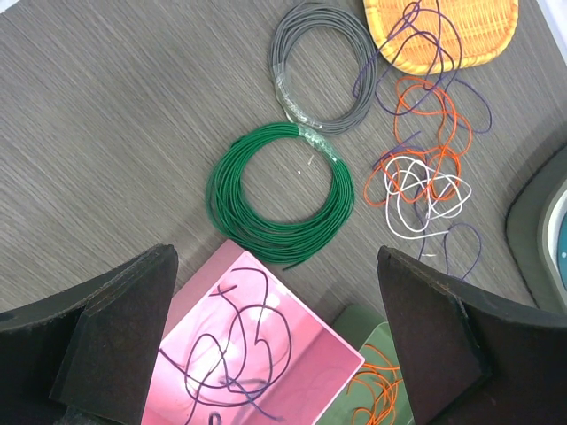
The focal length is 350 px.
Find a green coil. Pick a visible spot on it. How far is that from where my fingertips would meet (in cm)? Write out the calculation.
Where the fingertips would meet: pixel (276, 257), depth ≈ 14.9 cm
Green coil: pixel (278, 243), depth ≈ 33.4 cm
Forward = object depth - fingertip depth = 33.4 - 14.9 = 18.5 cm
Right of the fingertips ≈ -0.2 cm
Down from the fingertips ≈ 0.9 cm
Straight-line distance = √(forward² + right² + down²) = √(18.5² + (-0.2)² + 0.9²) = 18.5 cm
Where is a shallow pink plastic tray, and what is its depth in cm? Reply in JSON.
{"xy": [323, 362], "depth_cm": 32.6}
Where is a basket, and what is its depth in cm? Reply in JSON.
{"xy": [485, 24], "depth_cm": 38.7}
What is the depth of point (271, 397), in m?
0.34
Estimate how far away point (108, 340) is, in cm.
9.2
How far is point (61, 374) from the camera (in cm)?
7.2
